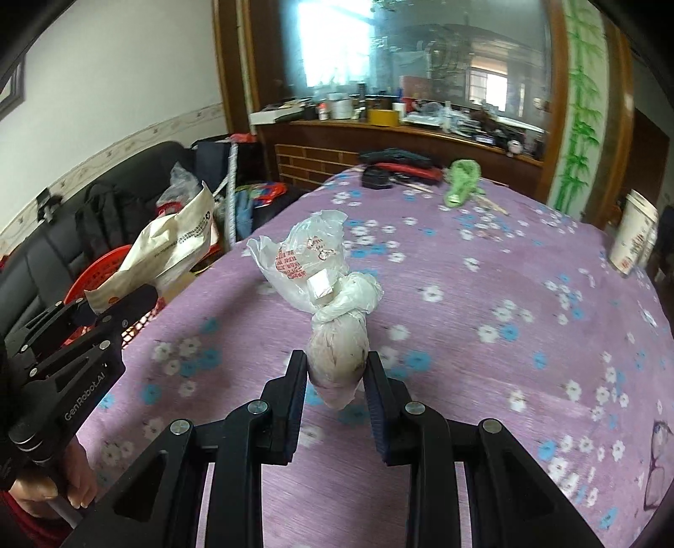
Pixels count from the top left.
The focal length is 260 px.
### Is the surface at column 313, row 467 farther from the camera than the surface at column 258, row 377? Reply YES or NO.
NO

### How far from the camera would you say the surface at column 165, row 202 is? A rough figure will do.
89 centimeters

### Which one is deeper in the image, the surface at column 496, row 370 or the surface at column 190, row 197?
the surface at column 190, row 197

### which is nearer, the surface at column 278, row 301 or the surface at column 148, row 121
the surface at column 278, row 301

